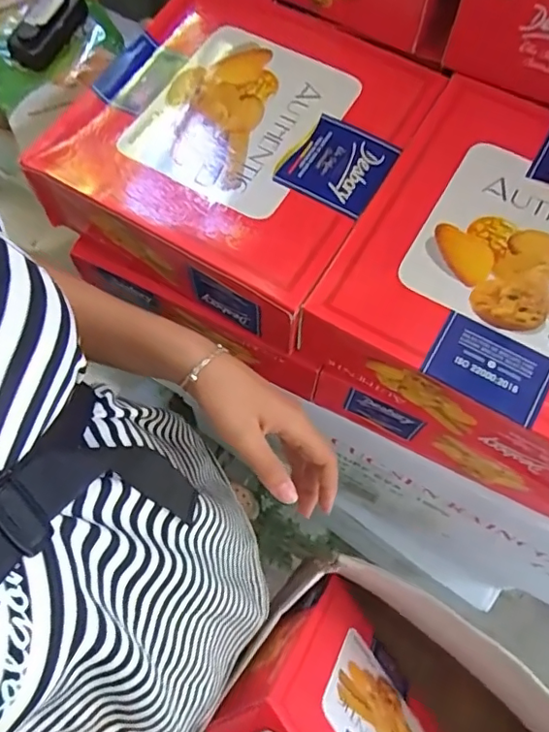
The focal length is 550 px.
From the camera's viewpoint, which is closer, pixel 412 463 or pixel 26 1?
pixel 412 463

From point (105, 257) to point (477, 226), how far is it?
33.1cm

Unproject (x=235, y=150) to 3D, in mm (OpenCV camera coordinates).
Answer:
(-33, -180, 460)

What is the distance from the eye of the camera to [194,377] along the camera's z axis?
0.37 meters

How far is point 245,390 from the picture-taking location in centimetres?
37.6

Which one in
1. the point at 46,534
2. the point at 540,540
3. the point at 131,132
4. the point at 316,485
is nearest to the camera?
the point at 46,534

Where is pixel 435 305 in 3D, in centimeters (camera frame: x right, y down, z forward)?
(11.8, -4.4, 40.7)

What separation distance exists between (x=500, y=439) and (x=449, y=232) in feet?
0.54

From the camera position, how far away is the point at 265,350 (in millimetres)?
505

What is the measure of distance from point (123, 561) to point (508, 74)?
488 millimetres

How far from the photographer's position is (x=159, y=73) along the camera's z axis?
1.605 feet

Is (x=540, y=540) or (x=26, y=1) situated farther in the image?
(x=26, y=1)

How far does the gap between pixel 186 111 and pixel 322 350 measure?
0.24m

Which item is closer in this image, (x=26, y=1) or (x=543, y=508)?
(x=543, y=508)

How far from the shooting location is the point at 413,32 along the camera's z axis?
478 millimetres

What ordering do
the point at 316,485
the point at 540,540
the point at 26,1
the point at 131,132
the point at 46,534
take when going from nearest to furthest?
the point at 46,534
the point at 316,485
the point at 131,132
the point at 540,540
the point at 26,1

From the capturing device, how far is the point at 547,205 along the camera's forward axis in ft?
1.43

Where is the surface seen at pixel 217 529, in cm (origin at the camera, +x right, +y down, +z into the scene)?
(-4.5, 12.9, 42.7)

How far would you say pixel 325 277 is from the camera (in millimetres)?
413

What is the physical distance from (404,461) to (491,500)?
0.09 m

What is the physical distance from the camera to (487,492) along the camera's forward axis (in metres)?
0.54

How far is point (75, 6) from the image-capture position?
62.0 cm

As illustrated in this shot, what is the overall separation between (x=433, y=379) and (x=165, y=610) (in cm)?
23.9
